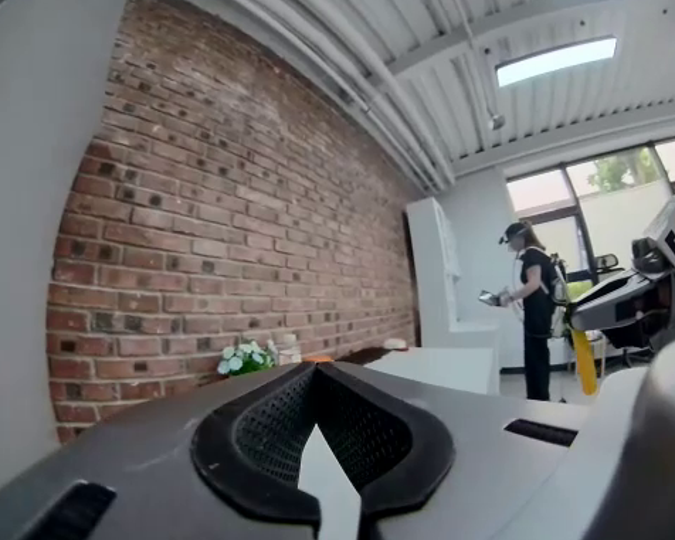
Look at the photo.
**Tell me the distance from the viewpoint to point <207, 356>.
(a) 0.543 metres (b) 0.357 metres (c) 0.234 metres**
a

**Quick one: point <254, 214> nearer the lens than point <416, 220>?
(a) No (b) Yes**
b

**I need to know: is point <308, 214> nearer the camera than point <375, 252> is?
(a) No (b) Yes**
b

**Estimate the distance from the camera to point <423, 92>.
(a) 1.642 metres (b) 4.094 metres (c) 2.592 metres (d) 6.464 metres**
a

**how about point <186, 186>, is it farther than 0.3 metres from the camera
(a) Yes (b) No**
a

**How far does point <186, 186> sit from point <423, 92>?
(a) 9.706 metres (b) 20.268 metres (c) 2.226 metres (d) 4.648 metres**
c

